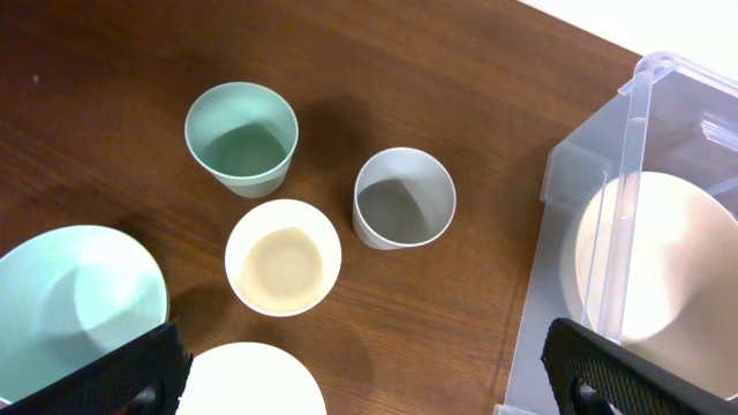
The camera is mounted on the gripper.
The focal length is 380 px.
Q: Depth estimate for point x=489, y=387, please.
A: 33.5 centimeters
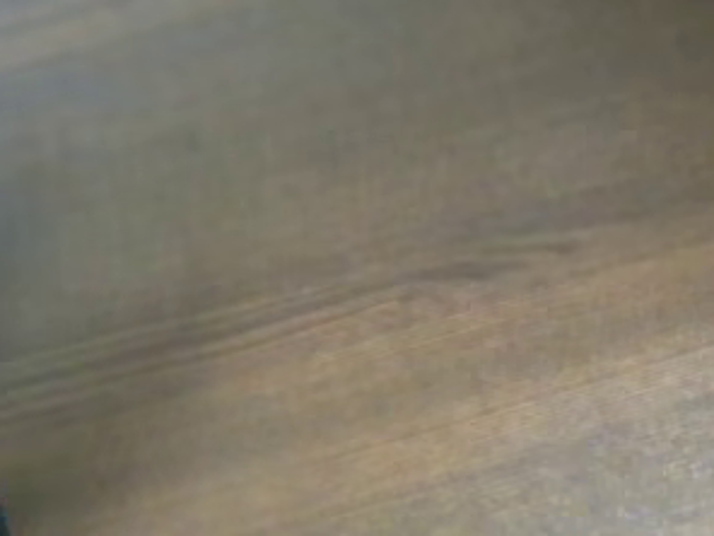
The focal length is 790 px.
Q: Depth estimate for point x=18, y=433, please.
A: 41.6 centimeters
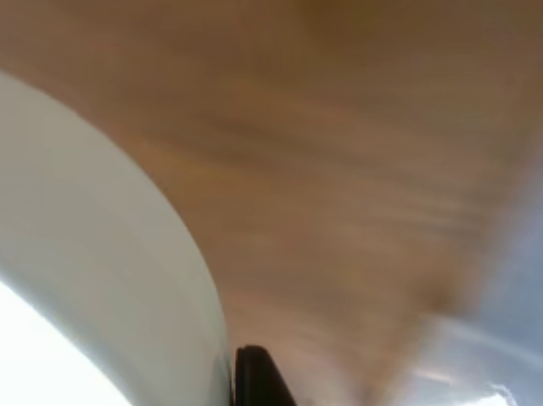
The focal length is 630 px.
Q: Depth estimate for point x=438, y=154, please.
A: 23.5 centimeters
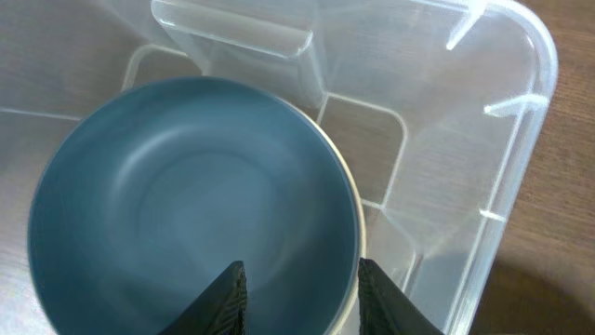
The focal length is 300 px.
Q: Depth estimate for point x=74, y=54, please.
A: 27.7 centimeters
